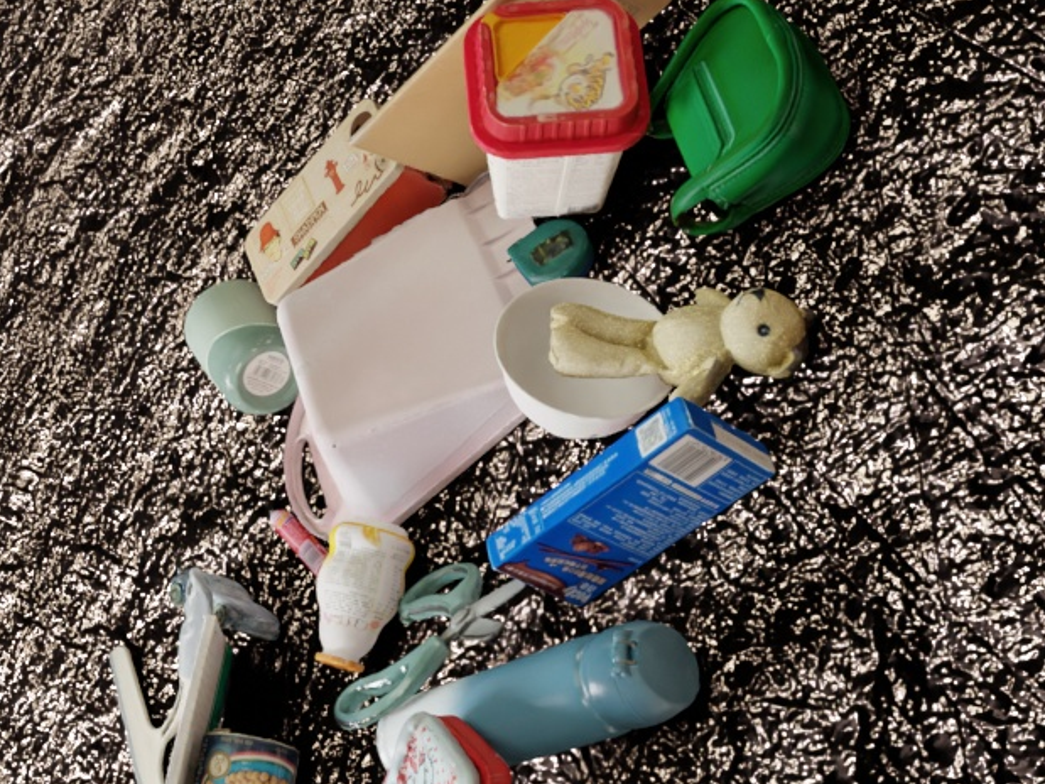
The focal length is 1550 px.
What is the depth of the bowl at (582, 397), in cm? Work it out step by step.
Opposite edges: (506, 387), (670, 387)
Actual span ≈ 10.6 cm
Span in pixels = 670 - 506 = 164 px
Depth = focal length * actual span / span in pixels = 1550 * 10.6 / 164 = 100.2 cm
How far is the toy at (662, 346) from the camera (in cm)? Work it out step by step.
Opposite edges: (550, 346), (805, 346)
Actual span ≈ 15.3 cm
Span in pixels = 805 - 550 = 255 px
Depth = focal length * actual span / span in pixels = 1550 * 15.3 / 255 = 93.0 cm
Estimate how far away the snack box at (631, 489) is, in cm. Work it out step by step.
Opposite edges: (514, 578), (734, 427)
Actual span ≈ 16.0 cm
Span in pixels = sqrt((734 - 514)^2 + (578 - 427)^2) = 267 px
Depth = focal length * actual span / span in pixels = 1550 * 16.0 / 267 = 92.9 cm
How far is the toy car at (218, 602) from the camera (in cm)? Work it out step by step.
Opposite edges: (171, 595), (277, 618)
Actual span ≈ 8.8 cm
Span in pixels = sqrt((277 - 171)^2 + (618 - 595)^2) = 108 px
Depth = focal length * actual span / span in pixels = 1550 * 8.8 / 108 = 126.3 cm
